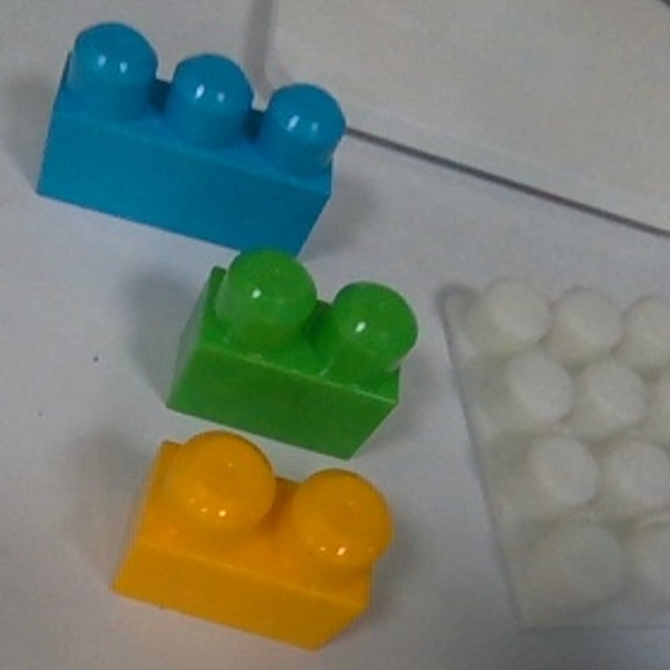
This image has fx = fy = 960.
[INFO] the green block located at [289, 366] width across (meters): 0.064
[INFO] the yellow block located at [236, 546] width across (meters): 0.060
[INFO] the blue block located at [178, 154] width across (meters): 0.060
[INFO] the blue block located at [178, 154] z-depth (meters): 0.311
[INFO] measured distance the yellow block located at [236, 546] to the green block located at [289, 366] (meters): 0.065
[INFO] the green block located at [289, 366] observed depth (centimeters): 28.0
